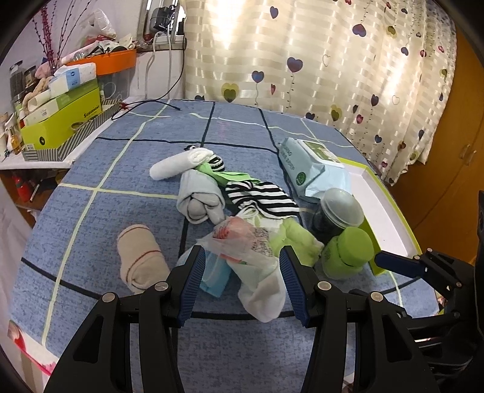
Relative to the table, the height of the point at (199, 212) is 2.3 centimeters.
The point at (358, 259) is 5.3 centimeters above the table.
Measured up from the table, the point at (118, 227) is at 0.0 centimeters.
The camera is 19.8 centimeters above the table.
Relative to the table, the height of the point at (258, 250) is 5.5 centimeters.
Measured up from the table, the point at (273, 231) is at 2.5 centimeters.
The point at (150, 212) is 0.0 centimeters above the table.
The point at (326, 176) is 5.6 centimeters above the table.
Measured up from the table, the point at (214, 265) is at 3.4 centimeters.
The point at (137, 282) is 3.9 centimeters above the table.
